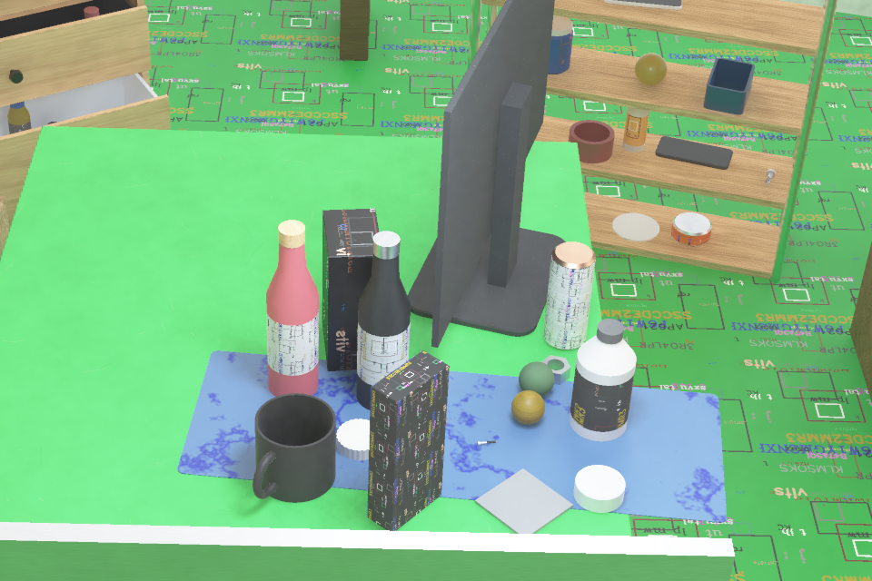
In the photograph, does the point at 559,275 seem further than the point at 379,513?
Yes

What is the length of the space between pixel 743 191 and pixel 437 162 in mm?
1284

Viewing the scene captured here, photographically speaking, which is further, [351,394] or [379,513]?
[351,394]

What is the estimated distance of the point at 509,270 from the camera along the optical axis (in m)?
2.218

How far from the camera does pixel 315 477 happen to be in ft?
6.225

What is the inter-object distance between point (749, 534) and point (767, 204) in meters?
0.794

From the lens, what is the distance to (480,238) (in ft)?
6.952

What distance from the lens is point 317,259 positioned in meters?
2.270

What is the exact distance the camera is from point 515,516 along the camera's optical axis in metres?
1.904

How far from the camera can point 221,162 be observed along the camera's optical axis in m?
2.438

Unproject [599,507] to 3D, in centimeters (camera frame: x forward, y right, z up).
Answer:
(191.4, 18.1, -24.1)

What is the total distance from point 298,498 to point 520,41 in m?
0.622

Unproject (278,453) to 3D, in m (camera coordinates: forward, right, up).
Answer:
(1.870, -0.170, -0.176)

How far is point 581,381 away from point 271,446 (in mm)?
366

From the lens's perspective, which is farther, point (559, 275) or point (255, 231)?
point (255, 231)

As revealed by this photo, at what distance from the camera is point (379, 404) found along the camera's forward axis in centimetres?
178.6

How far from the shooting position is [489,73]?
6.428 ft
